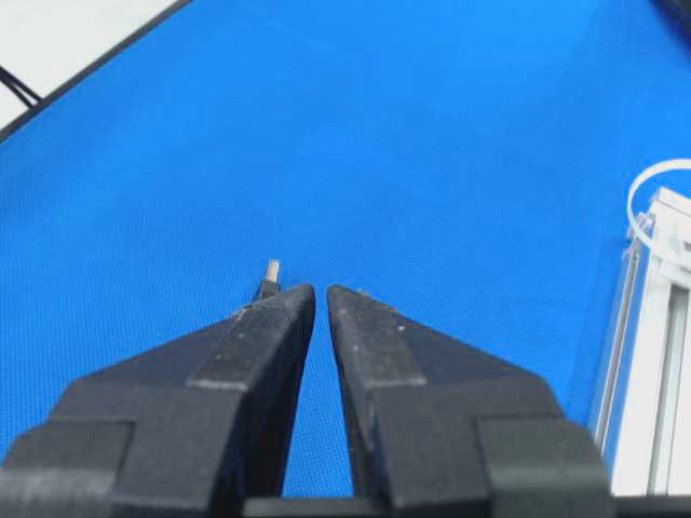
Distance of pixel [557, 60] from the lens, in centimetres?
It's about 43.1 centimetres away.
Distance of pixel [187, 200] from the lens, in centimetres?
It's about 30.2 centimetres away.
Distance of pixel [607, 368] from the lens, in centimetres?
It's about 27.8 centimetres away.
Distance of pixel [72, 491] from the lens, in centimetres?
It's about 6.5 centimetres away.
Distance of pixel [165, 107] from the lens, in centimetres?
It's about 33.7 centimetres away.
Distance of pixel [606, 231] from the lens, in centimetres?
It's about 33.9 centimetres away.
